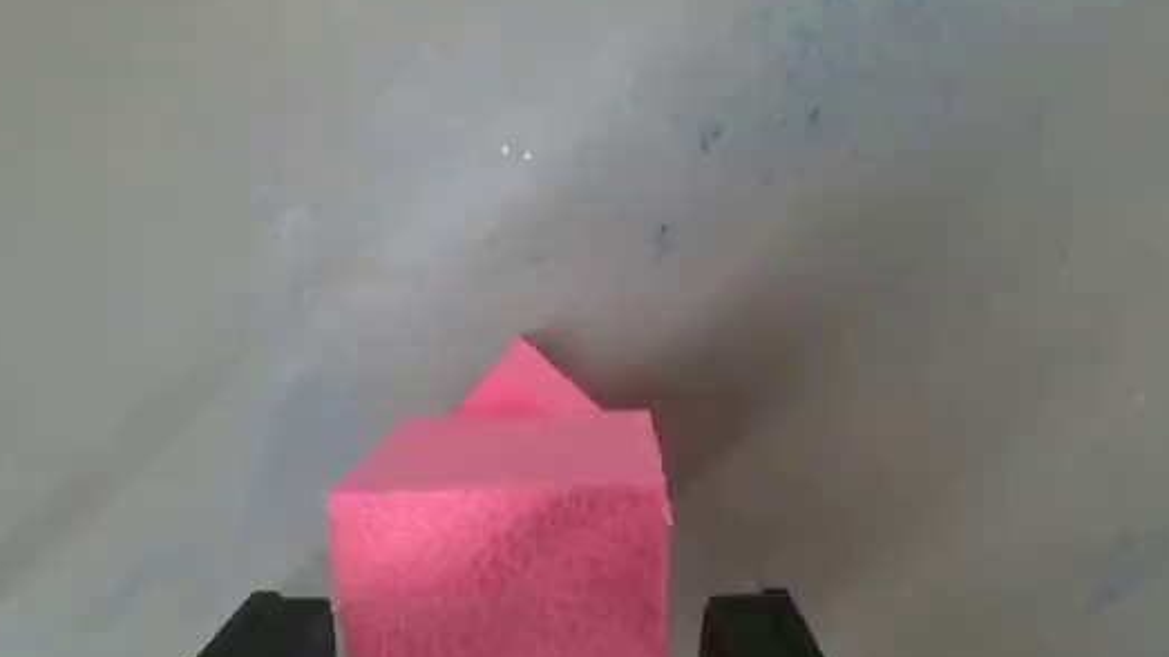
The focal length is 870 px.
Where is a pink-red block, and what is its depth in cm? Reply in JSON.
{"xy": [499, 530], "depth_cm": 15.2}
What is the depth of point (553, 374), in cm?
26.3
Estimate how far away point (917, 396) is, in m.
0.268
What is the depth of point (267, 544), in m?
0.275
